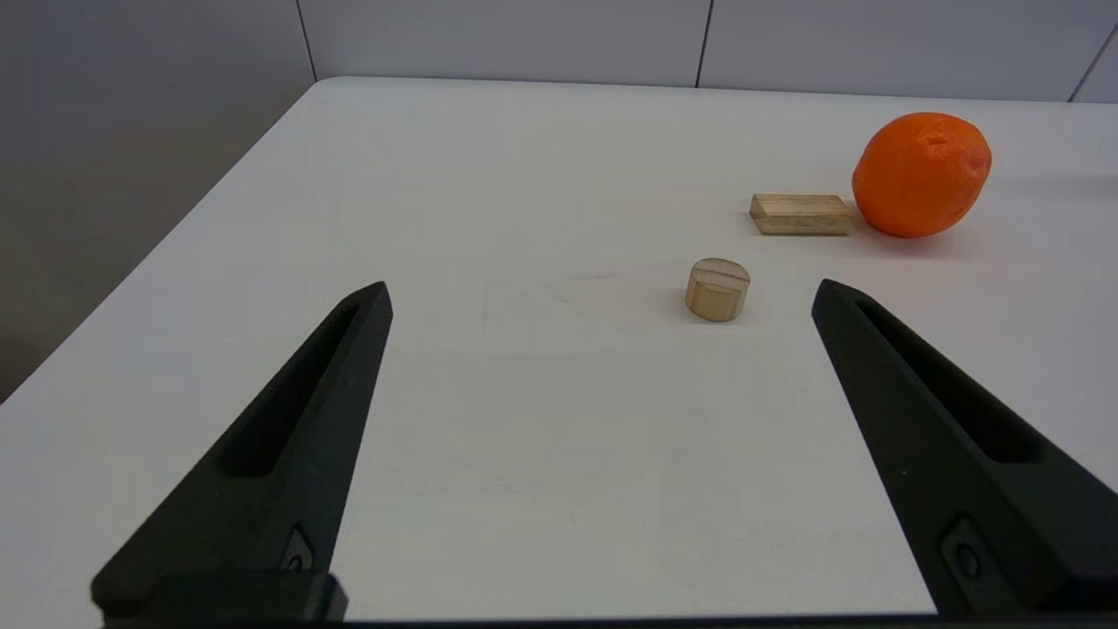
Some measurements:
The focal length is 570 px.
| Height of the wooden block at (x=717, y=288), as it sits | 2.1 cm. |
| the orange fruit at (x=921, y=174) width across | 7.0 cm. |
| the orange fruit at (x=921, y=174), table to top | 7.2 cm. |
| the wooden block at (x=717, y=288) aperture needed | 2.9 cm. |
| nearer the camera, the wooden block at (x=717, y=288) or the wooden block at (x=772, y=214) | The wooden block at (x=717, y=288). |
